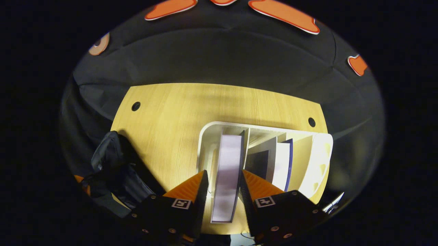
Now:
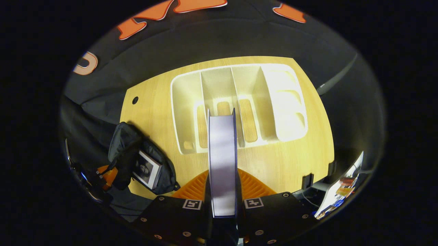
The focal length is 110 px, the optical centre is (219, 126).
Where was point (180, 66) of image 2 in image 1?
[202, 81]
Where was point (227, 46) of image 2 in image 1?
[271, 78]
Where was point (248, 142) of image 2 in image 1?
hidden
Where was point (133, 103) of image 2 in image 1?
[133, 109]
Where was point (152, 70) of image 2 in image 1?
[167, 75]
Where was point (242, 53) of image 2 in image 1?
[278, 88]
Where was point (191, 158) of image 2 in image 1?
hidden
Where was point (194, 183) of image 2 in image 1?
on the gripper
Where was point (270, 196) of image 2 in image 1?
on the gripper
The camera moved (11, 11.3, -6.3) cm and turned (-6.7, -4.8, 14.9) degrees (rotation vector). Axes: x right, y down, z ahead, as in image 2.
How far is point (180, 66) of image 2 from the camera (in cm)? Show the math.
In image 1: (202, 81)
Lens distortion: too large to triangulate
Depth by eye ≈ 46.8 cm
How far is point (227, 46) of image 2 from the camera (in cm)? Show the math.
In image 1: (271, 78)
Lens distortion: too large to triangulate
Depth by eye ≈ 33.7 cm
